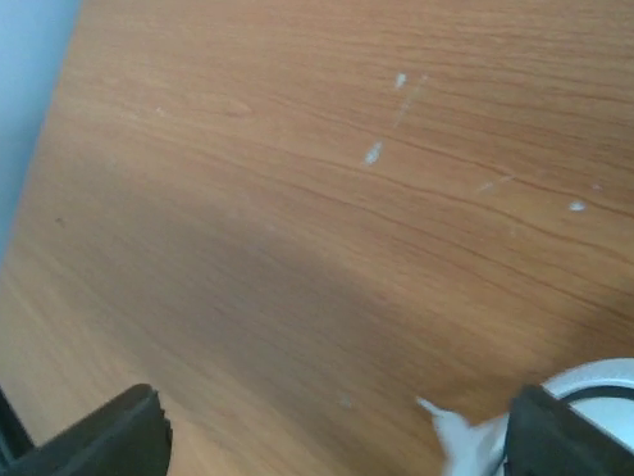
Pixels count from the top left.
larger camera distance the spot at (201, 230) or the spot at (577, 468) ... the spot at (201, 230)
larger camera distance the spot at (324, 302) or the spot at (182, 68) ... the spot at (182, 68)
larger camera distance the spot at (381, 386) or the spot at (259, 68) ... the spot at (259, 68)
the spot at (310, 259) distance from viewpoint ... 0.271 meters
